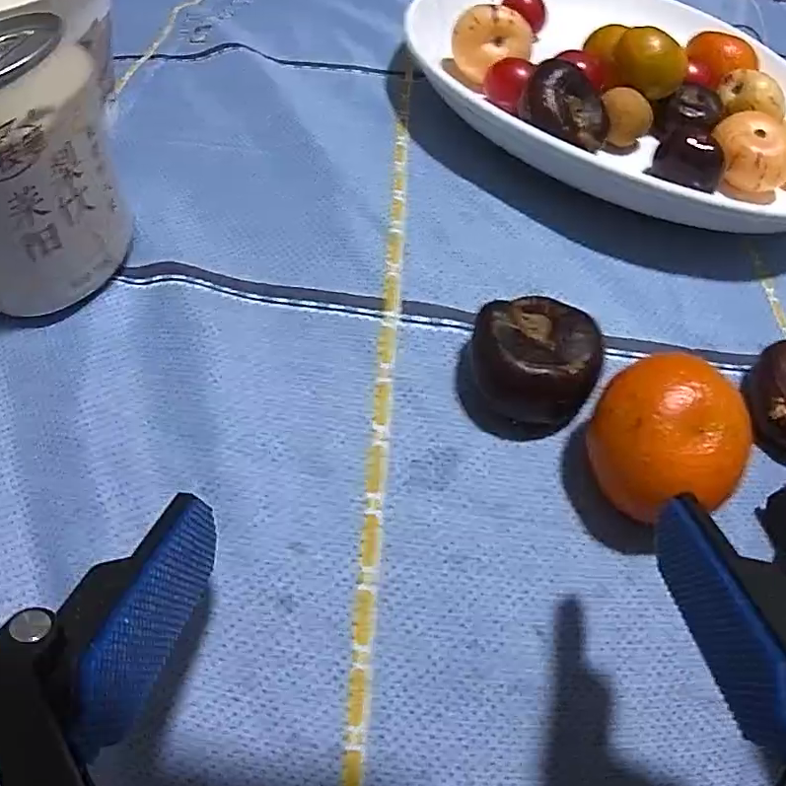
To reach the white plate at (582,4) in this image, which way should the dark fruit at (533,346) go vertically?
Up

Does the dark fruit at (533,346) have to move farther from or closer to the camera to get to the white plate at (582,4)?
Farther

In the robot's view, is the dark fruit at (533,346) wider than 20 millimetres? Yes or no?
Yes

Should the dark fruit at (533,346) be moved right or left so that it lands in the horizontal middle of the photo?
Left

